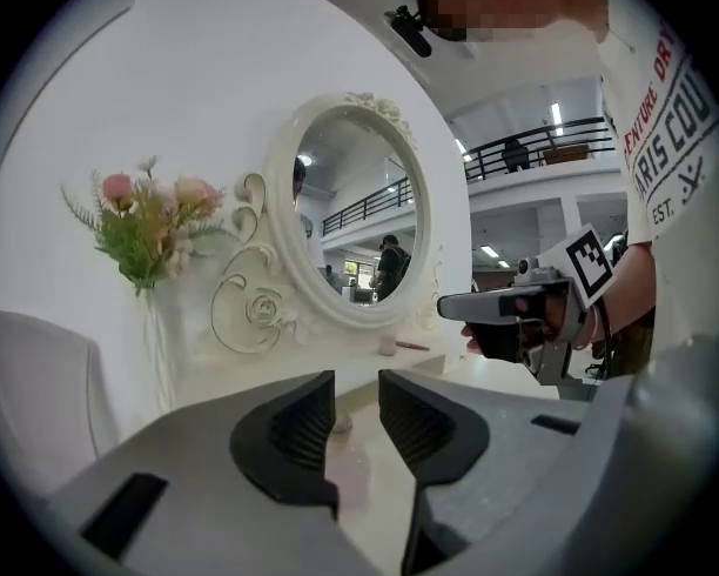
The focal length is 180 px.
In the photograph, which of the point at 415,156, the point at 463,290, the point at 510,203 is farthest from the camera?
the point at 510,203

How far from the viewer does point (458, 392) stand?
0.062 meters

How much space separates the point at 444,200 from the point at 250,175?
71.5cm

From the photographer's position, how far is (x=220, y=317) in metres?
0.233

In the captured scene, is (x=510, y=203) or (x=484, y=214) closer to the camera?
(x=510, y=203)

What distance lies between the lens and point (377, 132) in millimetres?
470

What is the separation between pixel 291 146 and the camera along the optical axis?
0.905 ft

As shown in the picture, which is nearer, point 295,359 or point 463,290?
point 295,359

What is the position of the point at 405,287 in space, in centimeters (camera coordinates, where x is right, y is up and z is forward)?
(14.3, 0.2, 53.6)

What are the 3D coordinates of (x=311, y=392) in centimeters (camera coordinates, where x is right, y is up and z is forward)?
(-2.2, -4.9, 7.6)

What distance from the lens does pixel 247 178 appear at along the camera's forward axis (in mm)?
240

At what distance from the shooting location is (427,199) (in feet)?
1.847

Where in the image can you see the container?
(342, 426)

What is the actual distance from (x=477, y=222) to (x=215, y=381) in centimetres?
415.5

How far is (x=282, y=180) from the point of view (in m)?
0.273

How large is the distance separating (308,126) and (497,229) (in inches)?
176.58

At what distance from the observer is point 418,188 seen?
0.568 meters

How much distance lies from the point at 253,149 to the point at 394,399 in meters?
0.413
